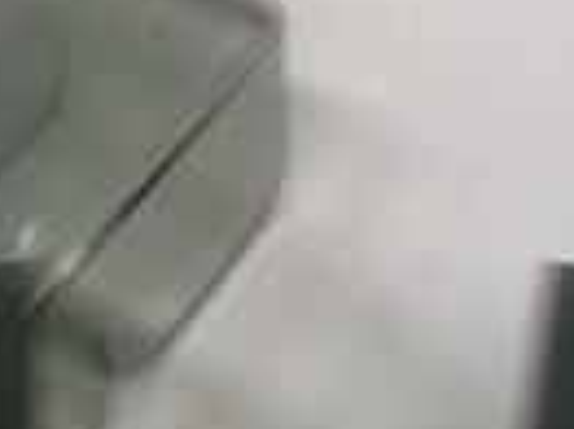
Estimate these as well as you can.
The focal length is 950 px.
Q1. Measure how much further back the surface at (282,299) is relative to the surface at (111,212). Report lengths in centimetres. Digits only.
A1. 3.9

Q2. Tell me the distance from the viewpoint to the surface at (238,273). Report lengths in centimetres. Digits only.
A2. 19.7

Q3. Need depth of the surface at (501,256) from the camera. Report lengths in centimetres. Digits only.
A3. 19.7

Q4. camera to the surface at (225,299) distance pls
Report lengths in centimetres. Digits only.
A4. 19.3

